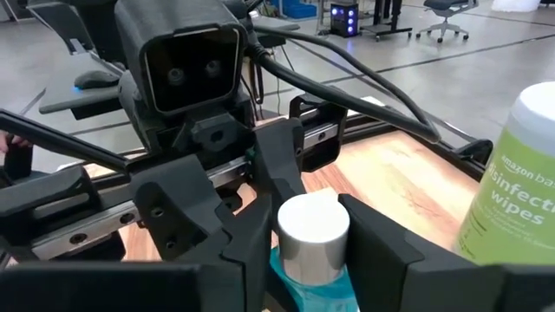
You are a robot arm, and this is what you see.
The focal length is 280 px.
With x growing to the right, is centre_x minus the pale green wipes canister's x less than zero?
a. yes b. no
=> a. yes
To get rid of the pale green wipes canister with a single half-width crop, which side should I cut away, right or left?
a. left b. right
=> b. right
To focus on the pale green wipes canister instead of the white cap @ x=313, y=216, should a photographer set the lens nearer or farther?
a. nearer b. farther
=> b. farther
